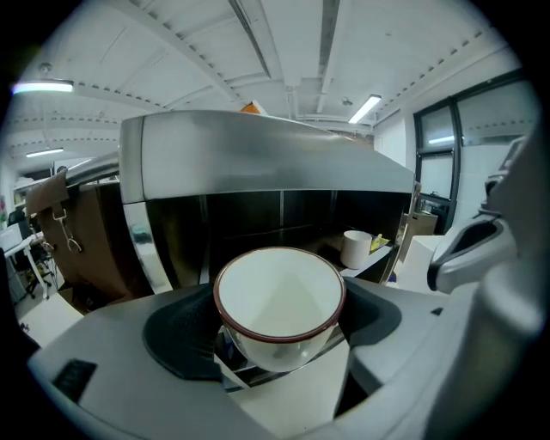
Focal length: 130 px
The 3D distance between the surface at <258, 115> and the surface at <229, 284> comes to 14.8 cm.
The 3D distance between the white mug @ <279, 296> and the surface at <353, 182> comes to 19.0 cm.
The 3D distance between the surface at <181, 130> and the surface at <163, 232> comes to 11.1 cm.
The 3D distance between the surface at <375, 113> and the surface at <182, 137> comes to 444.2 cm.
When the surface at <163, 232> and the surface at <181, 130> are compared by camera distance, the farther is the surface at <163, 232>.
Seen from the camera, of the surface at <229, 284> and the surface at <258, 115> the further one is the surface at <258, 115>.
